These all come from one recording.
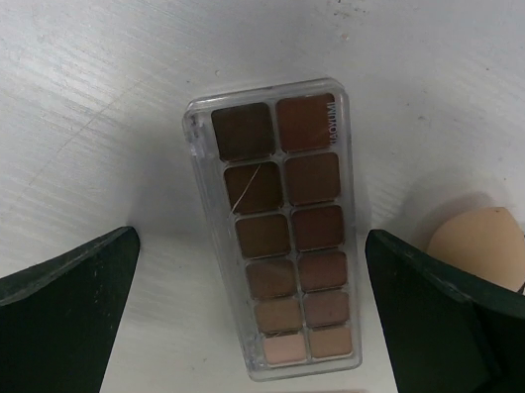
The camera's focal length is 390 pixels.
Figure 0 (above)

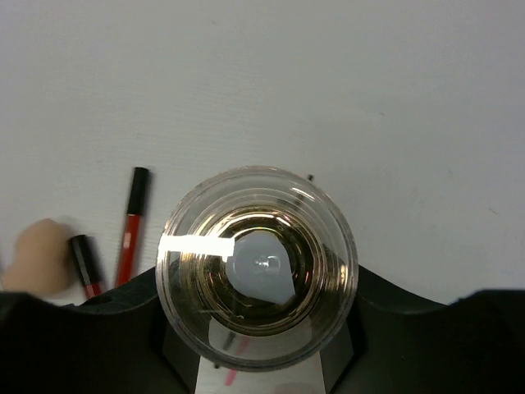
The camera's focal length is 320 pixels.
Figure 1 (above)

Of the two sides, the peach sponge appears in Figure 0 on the right.
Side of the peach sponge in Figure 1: left.
